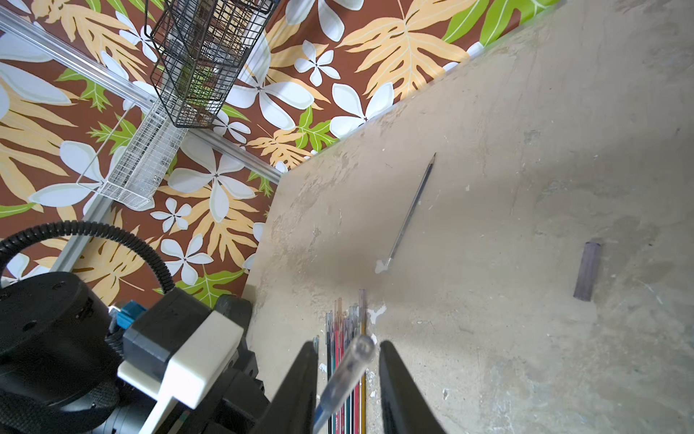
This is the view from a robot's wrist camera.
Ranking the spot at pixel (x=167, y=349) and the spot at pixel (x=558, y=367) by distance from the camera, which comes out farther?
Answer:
the spot at pixel (x=558, y=367)
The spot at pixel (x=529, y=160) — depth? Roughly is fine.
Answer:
277 mm
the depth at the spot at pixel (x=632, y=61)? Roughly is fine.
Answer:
239 mm
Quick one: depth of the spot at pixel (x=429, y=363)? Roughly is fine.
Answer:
277 mm
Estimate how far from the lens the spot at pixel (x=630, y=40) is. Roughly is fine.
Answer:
248 mm
